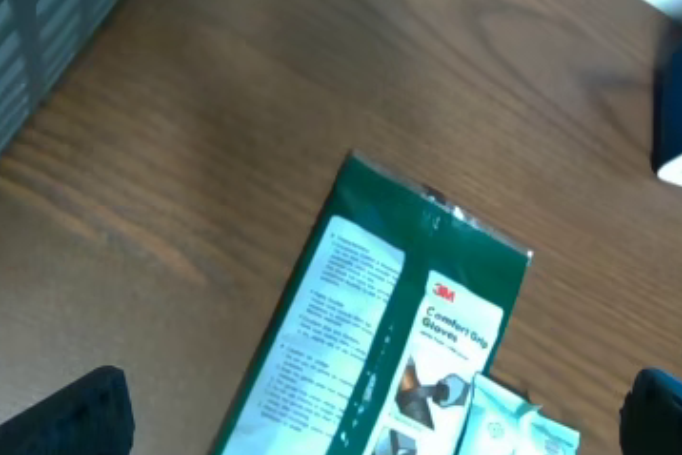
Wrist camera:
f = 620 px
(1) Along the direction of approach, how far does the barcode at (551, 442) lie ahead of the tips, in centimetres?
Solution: 20.1 centimetres
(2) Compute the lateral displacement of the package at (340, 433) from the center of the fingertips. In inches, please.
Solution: left: 0.7 inches
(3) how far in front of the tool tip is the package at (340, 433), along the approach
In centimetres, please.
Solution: 17.1 centimetres
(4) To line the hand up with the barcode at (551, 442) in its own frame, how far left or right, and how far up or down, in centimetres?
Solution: right: 11.1 centimetres, down: 23.9 centimetres
